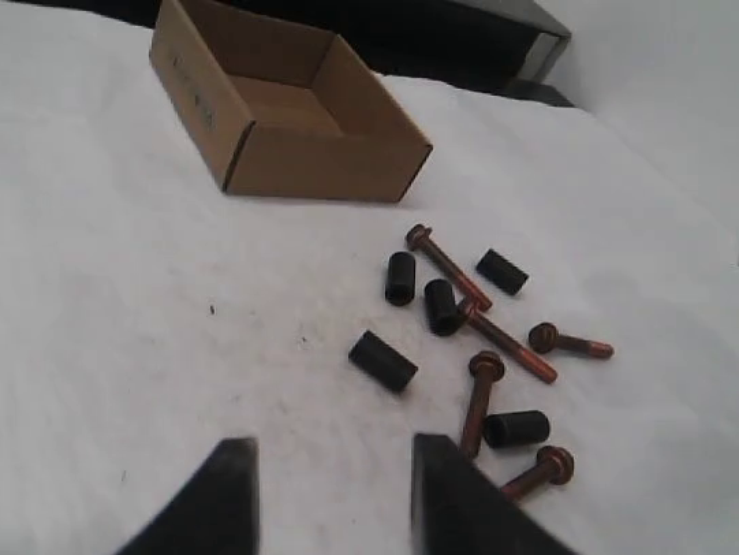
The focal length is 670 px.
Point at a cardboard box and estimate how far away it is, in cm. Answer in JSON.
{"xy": [303, 105], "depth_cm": 54.5}
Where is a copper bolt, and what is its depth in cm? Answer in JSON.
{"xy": [418, 235], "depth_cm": 45.0}
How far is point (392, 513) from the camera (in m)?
0.294
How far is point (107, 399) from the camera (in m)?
0.275
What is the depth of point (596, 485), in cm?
36.0
